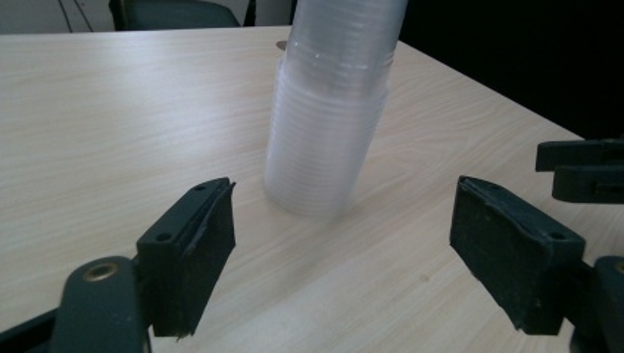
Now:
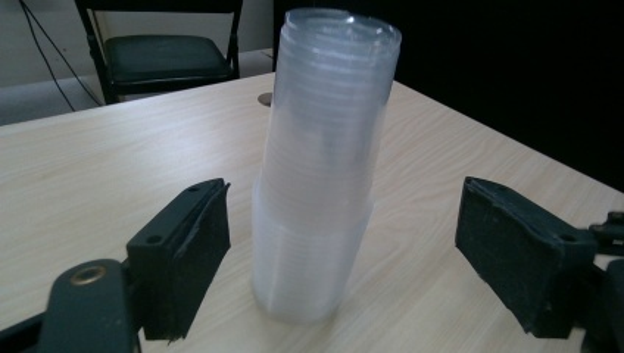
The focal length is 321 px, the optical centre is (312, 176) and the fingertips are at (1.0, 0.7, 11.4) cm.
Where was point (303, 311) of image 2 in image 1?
[312, 206]
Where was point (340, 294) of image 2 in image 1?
[347, 195]
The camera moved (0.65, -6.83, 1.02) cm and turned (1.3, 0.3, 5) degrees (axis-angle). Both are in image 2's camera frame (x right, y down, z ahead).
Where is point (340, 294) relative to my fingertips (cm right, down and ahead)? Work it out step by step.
Match in image 1: (347, 195)
Lens distortion: small
Without the rotation = (347, 195) rotated by (-1.3, -0.3, -5) degrees = (347, 199)
Shift in y = 199 − 294 = -95 px
Pixels from centre = 199 − 176 = 23 px
Depth = (focal length × move down − pixels from centre × move ahead) ÷ shift = (321 × (-6.83) − 23 × 1.02) ÷ (-95) = (-2192.43 − 23.46) ÷ (-95) = -2215.89 ÷ (-95) = 23.3 cm
Right of the camera = (x − centre x) × depth ÷ focal length = (340 − 312) × 23.3 ÷ 321 = 2.0 cm
Down from the camera = (y − centre y) × depth ÷ focal length = (294 − 176) × 23.3 ÷ 321 = 8.6 cm
From the fingertips = (right, down, depth) − fingertips = (2.0, 8.6, 23.3) − (1.0, 0.7, 11.4) = (1.0, 7.9, 11.9) cm
Between the fingers? no
